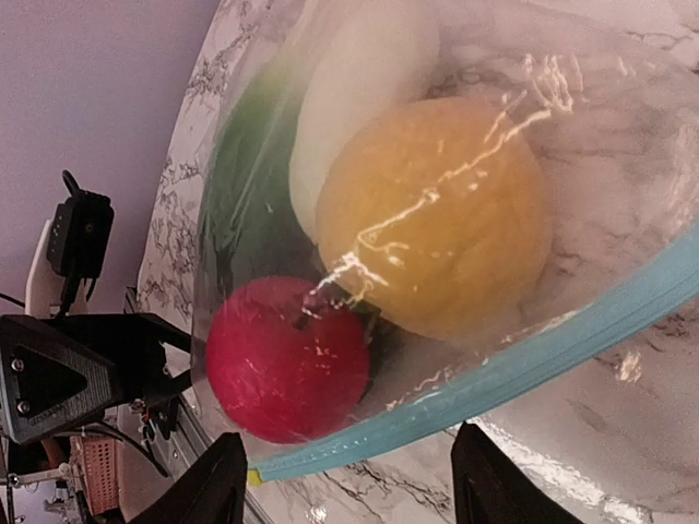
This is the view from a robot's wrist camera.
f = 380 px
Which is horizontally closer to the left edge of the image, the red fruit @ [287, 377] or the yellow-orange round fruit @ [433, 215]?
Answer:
The red fruit.
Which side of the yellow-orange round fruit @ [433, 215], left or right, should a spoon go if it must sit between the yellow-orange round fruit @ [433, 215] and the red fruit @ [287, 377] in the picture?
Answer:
Left.
